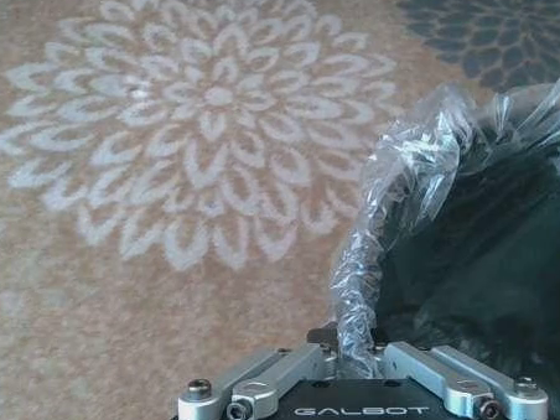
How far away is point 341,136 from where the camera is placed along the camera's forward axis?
550mm

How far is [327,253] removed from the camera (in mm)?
467

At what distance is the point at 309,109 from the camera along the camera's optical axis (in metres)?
0.570

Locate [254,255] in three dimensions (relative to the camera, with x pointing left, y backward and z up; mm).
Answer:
(23, -459, -43)

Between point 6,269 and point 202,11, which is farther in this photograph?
point 202,11

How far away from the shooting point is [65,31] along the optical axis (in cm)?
61.1

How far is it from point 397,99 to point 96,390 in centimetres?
44.6

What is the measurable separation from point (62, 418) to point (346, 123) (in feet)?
1.305

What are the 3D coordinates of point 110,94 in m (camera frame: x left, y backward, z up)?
(0.185, -0.560, 0.127)

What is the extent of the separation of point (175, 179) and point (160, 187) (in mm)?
17

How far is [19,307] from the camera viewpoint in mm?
418

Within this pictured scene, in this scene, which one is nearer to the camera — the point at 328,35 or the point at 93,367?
the point at 93,367

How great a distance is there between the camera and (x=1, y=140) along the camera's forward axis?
0.514 m

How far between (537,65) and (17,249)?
26.06 inches

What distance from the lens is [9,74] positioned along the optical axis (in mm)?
565

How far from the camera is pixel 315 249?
466 millimetres

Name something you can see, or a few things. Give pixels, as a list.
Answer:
- clear liner bag (399, 187)

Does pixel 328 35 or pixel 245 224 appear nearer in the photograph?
pixel 245 224
